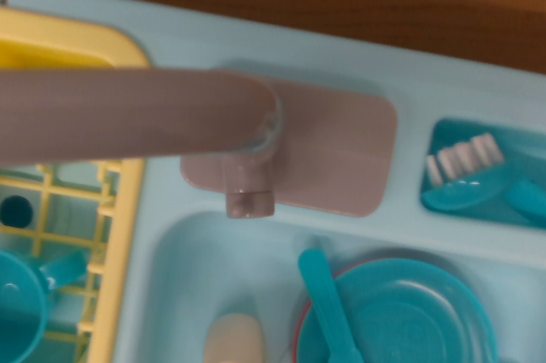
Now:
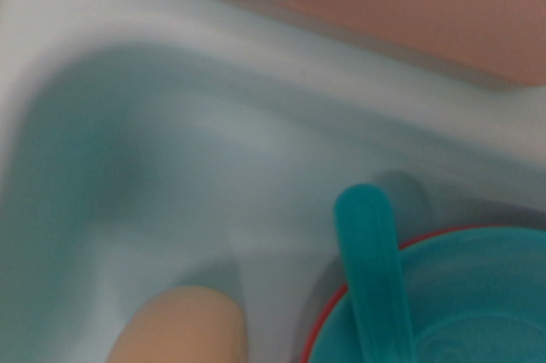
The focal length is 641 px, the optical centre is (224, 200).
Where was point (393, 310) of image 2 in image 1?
[335, 310]
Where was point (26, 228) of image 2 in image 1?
[153, 300]
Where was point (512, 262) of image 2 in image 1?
[391, 276]
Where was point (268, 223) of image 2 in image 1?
[264, 275]
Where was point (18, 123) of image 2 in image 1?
[153, 256]
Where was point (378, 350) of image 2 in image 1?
[331, 332]
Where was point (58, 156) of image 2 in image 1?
[162, 263]
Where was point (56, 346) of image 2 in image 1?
[162, 358]
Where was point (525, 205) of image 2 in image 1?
[394, 246]
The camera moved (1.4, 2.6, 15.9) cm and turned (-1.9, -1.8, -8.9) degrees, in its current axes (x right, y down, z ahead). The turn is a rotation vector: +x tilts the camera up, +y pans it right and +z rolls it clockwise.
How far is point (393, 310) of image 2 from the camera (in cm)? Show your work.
Same point in image 1: (335, 310)
Lens distortion: small
Without the rotation = (335, 310) rotated by (1.9, 1.8, 8.9) degrees = (338, 306)
Shift in x = 338 - 393 = -55 px
Pixels from centre = 338 - 224 = 114 px
Depth = (focal length * move right - pixels from centre * move ahead) / shift = (641 * 1.4 - 114 * 15.9) / (-55) = (897.4 - 1812.6) / (-55) = -915.2 / (-55) = 16.6 cm
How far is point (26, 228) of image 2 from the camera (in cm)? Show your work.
Same point in image 1: (153, 300)
Lens distortion: small
Without the rotation = (153, 300) rotated by (1.9, 1.8, 8.9) degrees = (161, 268)
Shift in x = 161 - 26 = 135 px
Pixels from centre = 161 - 224 = -63 px
Depth = (focal length * move right - pixels from centre * move ahead) / shift = (641 * 1.4 - (-63) * 15.9) / 135 = (897.4 - (-1001.7)) / 135 = 1899.1 / 135 = 14.1 cm
